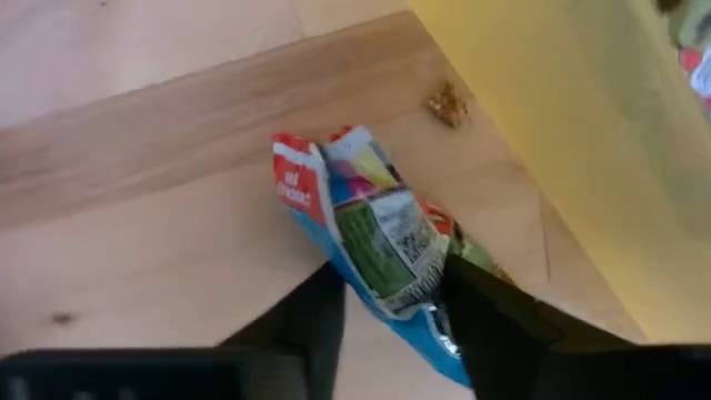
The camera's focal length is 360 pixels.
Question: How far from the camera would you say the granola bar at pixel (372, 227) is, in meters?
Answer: 0.084 m

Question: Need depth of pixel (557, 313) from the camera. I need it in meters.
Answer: 0.069 m

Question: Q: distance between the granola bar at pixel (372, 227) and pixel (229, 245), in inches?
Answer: 1.8 in

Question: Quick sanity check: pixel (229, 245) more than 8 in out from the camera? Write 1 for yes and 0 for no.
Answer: 0

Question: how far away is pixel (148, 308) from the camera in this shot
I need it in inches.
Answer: 4.3 in

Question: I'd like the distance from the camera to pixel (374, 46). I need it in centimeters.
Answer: 8.7 cm

